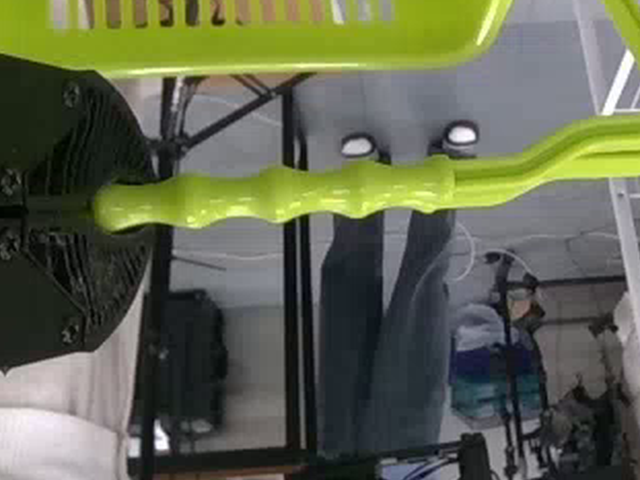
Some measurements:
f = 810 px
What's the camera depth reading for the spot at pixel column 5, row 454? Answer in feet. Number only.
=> 3.6
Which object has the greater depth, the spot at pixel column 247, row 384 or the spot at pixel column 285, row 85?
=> spot at pixel column 247, row 384
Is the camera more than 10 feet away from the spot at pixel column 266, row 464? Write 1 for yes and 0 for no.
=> 0
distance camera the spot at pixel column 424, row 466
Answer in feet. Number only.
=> 1.2
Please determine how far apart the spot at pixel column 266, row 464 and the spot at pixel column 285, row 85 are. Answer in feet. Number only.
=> 2.6
